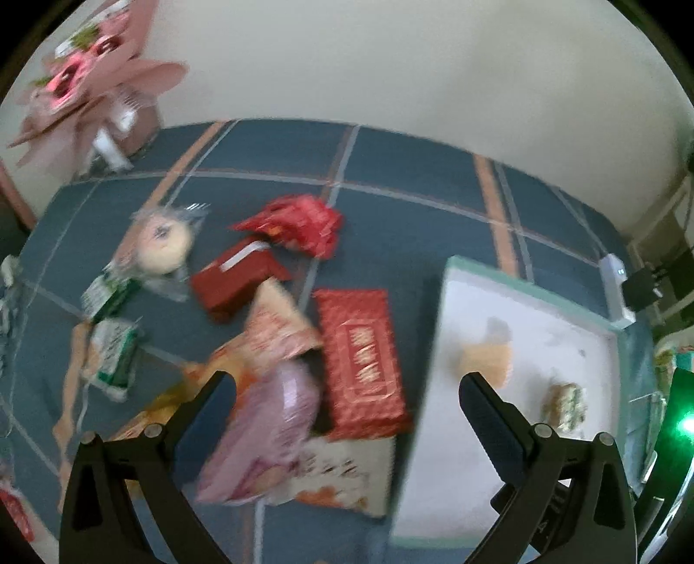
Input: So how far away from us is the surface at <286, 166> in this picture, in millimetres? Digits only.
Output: 280
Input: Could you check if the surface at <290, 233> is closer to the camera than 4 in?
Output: nope
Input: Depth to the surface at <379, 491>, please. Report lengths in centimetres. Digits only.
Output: 14.1
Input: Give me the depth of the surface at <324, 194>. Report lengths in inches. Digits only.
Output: 10.3
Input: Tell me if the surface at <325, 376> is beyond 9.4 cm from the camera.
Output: yep
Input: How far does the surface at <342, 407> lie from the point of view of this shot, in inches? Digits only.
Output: 6.2
